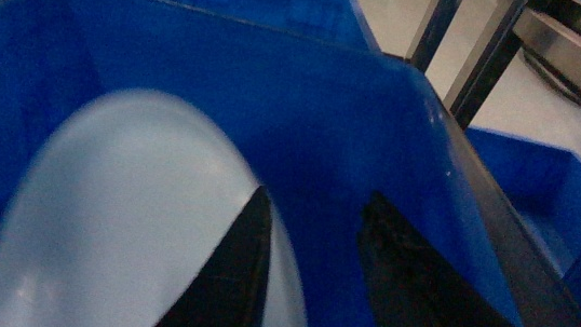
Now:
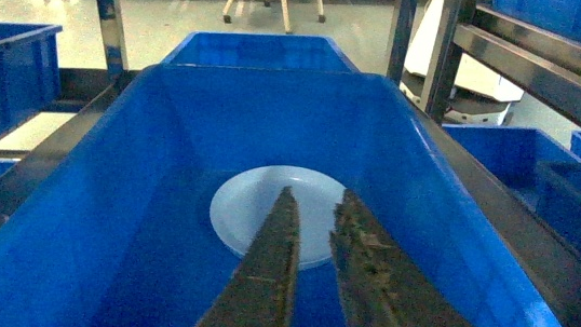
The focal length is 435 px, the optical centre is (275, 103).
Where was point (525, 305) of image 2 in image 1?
out of view
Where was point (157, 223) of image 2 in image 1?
hidden
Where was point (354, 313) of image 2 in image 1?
on the gripper
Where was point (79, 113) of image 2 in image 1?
out of view
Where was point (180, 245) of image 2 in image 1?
hidden
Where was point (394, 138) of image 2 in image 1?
[409, 179]
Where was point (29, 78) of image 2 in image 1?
out of view
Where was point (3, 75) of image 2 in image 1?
out of view
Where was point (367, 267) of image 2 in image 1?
on the gripper
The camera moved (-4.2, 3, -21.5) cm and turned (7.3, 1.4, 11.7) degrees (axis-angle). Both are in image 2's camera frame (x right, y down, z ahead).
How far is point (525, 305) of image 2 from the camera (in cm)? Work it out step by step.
Same point in image 1: out of view, so can't triangulate
Estimated depth: about 24.5 cm
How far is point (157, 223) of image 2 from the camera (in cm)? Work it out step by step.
Same point in image 1: hidden, so can't triangulate
Estimated depth: about 53.0 cm
